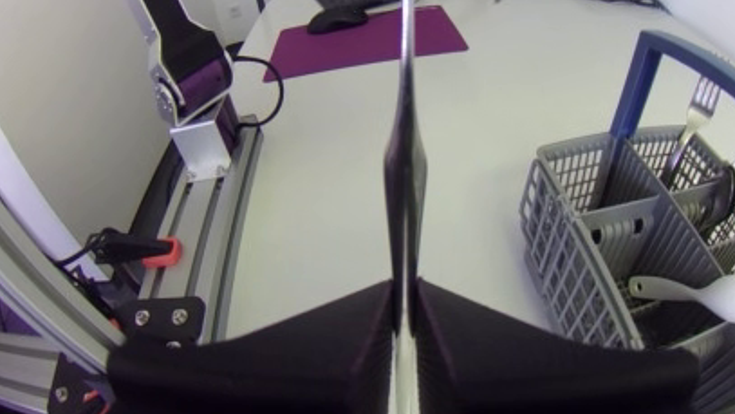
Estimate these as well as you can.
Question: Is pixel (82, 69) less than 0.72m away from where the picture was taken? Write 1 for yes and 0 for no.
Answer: 0

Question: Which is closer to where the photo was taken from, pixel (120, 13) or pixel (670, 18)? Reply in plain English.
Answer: Measured from the camera, the closer of pixel (120, 13) and pixel (670, 18) is pixel (670, 18).

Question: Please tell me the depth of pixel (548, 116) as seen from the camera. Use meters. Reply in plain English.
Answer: Pixel (548, 116) has a depth from the camera of 0.478m.

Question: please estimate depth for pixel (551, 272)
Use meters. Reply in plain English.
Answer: The camera is separated from pixel (551, 272) by 0.261m.

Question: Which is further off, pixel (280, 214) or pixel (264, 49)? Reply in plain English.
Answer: Between pixel (280, 214) and pixel (264, 49), the greater distance from the camera belongs to pixel (264, 49).

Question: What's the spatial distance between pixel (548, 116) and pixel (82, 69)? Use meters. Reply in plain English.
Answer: Pixel (82, 69) lies at a distance from pixel (548, 116) of about 1.652m.

